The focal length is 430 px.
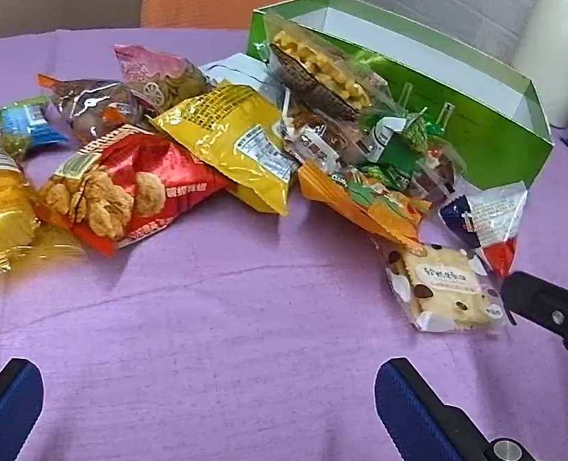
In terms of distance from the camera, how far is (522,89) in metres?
0.41

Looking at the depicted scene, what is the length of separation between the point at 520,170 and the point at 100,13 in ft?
2.43

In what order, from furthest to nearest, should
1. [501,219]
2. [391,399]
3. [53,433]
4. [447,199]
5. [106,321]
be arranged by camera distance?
1. [447,199]
2. [501,219]
3. [106,321]
4. [53,433]
5. [391,399]

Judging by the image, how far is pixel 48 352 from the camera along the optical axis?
156 mm

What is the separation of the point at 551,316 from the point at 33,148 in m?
0.30

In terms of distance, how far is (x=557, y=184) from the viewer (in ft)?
1.30

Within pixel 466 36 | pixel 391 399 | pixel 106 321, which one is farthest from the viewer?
pixel 466 36

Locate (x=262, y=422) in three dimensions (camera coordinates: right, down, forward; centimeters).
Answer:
(-0.7, 7.8, 16.1)

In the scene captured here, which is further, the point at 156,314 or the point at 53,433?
the point at 156,314

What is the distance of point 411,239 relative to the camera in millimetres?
216

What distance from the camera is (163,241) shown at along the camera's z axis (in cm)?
21.6

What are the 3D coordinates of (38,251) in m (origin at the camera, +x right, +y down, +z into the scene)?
(-0.113, 0.010, 0.174)

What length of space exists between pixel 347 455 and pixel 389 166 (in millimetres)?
171

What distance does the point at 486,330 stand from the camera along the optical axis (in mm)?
223

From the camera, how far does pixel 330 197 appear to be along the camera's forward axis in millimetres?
212

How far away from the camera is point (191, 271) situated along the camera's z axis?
0.678 feet

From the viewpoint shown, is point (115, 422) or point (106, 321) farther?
point (106, 321)

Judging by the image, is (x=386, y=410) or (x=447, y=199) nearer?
(x=386, y=410)

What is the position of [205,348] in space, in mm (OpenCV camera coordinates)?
(-33, 52, 178)

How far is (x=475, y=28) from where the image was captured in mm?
740

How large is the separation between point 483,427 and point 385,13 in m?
0.43

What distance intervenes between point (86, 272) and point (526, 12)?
813mm

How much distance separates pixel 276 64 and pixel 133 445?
0.24 metres
